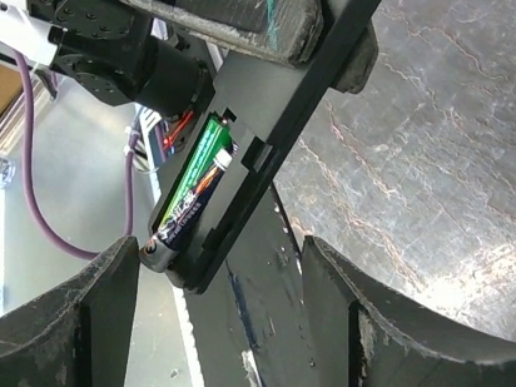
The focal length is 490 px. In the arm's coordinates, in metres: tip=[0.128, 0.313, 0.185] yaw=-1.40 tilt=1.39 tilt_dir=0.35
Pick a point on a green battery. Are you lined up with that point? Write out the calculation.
Green battery: pixel (216, 138)
Spot straight below the gripper: (218, 246)
Gap right in the image ≈ 0.013 m
Gap up in the image ≈ 0.025 m
Image right, in the arm's axes = (cos(yaw), sin(yaw)) = (cos(-1.40), sin(-1.40)) = (0.170, -0.985)
Image up, in the arm's axes = (-sin(yaw), cos(yaw)) = (0.985, 0.170)
Move = gap right × image right + gap up × image up = 0.013 × (0.170, -0.985) + 0.025 × (0.985, 0.170) = (0.027, -0.009) m
Target = tip + move = (0.128, 0.313) + (0.027, -0.009) = (0.155, 0.304) m
Distance to move = √(0.027² + (-0.009)²) = 0.028 m
Lined up (within 0.02 m)? 0.028 ≥ 0.02, so no
